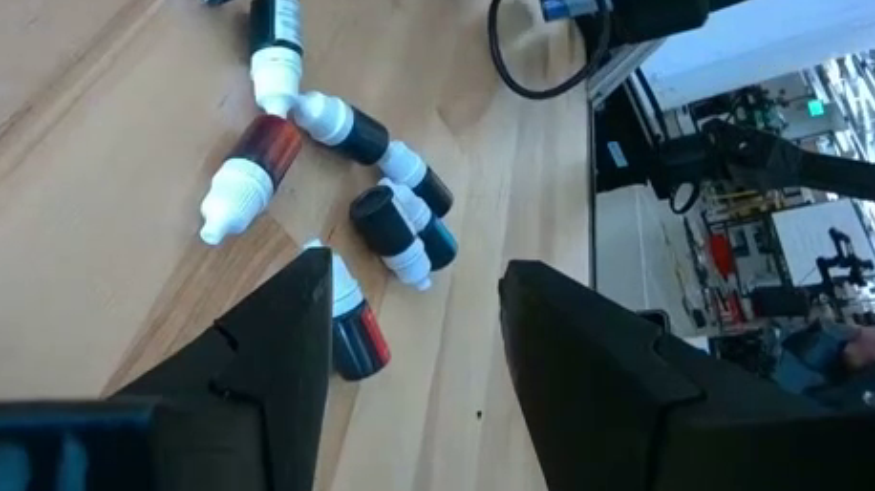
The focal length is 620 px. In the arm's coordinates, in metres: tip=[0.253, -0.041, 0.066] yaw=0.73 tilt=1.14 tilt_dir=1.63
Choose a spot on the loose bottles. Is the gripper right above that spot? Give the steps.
Loose bottles: at (358, 339)
Spot straight below the gripper: (144, 330)
Gap right in the picture ≈ 0.070 m
Gap up in the picture ≈ 0.007 m
Picture right, in the arm's axes = (cos(yaw), sin(yaw)) = (cos(0.73), sin(0.73)) = (0.745, 0.667)
Picture up, in the arm's axes = (-sin(yaw), cos(yaw)) = (-0.667, 0.745)
Move = gap right × picture right + gap up × picture up = 0.070 × (0.745, 0.667) + 0.007 × (-0.667, 0.745) = (0.047, 0.052) m
Target = tip + move = (0.253, -0.041) + (0.047, 0.052) = (0.300, 0.011) m
Length of the move = √(0.047² + 0.052²) = 0.070 m
Lined up (within 0.02 m)? 0.070 ≥ 0.02, so no
